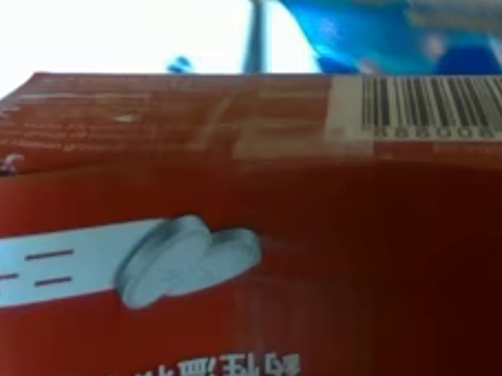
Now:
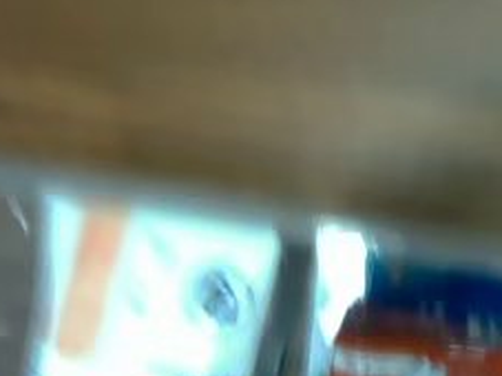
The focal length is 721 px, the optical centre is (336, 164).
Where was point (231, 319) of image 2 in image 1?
hidden
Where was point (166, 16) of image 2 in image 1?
out of view
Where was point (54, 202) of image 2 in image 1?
out of view
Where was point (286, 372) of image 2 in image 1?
hidden
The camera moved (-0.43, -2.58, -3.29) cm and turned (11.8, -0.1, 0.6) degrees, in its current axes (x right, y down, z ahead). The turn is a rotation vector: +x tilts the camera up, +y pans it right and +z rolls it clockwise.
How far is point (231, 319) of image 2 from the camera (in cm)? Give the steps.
Match in image 1: hidden, so can't triangulate
Depth by eye ≈ 21.9 cm
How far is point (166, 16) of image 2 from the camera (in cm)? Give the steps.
Match in image 1: out of view, so can't triangulate
Depth by eye ≈ 26.9 cm
